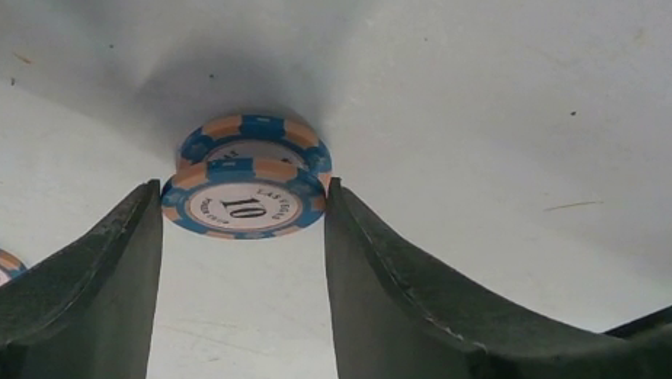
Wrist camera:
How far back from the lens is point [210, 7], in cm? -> It's roughly 12.5 cm from the lens.
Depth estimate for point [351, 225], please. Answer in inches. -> Depth: 4.6 in.
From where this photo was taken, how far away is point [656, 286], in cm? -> Roughly 23.2 cm from the viewpoint.
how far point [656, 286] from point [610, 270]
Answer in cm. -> Around 2.2 cm, point to point.
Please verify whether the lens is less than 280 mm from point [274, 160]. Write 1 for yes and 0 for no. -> 1
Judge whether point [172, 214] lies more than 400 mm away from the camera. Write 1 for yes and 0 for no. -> 0
